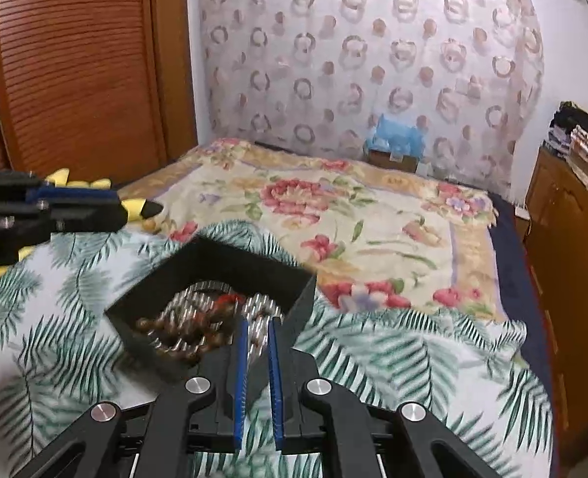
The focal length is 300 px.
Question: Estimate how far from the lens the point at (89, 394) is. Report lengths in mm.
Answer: 190 millimetres

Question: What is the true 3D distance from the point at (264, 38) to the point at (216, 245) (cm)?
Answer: 196.7 centimetres

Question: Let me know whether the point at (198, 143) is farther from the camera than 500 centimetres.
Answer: No

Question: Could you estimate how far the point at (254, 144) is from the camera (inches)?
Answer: 55.9 inches

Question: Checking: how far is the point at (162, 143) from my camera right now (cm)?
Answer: 127.9 centimetres

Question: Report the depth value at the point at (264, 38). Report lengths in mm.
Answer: 1710 millimetres

